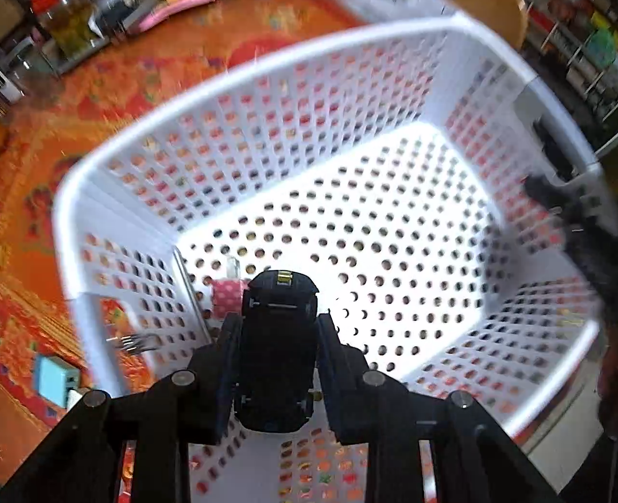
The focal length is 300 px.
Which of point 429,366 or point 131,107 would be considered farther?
point 131,107

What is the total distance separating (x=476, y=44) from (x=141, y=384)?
40.6 cm

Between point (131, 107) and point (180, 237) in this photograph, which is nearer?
point (180, 237)

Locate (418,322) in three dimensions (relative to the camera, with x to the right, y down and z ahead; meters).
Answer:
(0.090, 0.057, 0.228)

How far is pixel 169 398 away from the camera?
0.065m

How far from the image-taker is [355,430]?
65 millimetres

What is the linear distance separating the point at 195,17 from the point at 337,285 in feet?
1.449

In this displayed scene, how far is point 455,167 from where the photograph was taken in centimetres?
26.0

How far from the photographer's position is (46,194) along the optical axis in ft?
0.850

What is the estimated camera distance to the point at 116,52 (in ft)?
1.033

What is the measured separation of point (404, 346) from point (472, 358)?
0.057 meters

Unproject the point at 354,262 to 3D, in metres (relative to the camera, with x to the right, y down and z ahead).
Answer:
(0.037, 0.009, 0.240)

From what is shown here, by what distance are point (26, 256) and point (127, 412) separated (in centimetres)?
34.7

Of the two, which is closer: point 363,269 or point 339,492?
point 339,492

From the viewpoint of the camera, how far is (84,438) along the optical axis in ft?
0.147

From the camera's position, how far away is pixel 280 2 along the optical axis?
33.6cm

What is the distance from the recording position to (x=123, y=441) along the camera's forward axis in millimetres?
57

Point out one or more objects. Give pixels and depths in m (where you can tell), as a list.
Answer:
- light-blue box (52, 379): 0.181 m
- red floral tablecloth (20, 240)
- black toy car (278, 352): 0.119 m
- open white perforated basket (334, 198): 0.249 m
